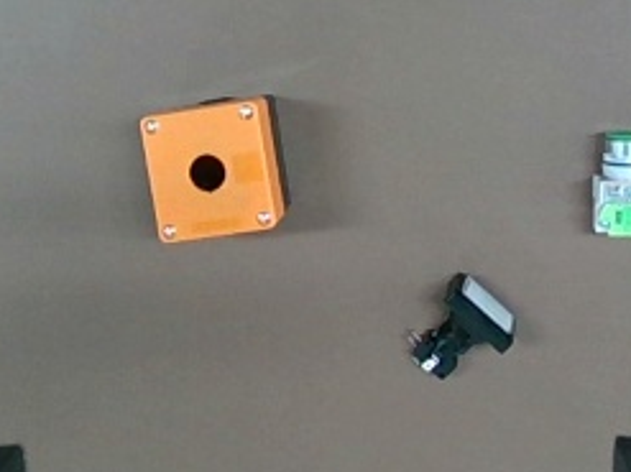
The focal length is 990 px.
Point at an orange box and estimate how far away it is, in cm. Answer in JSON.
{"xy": [213, 154], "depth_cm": 58.2}
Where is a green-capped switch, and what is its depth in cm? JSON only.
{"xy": [627, 187], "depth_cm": 61.0}
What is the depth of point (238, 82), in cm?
64.1
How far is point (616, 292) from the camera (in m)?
0.641
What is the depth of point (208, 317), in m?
0.656
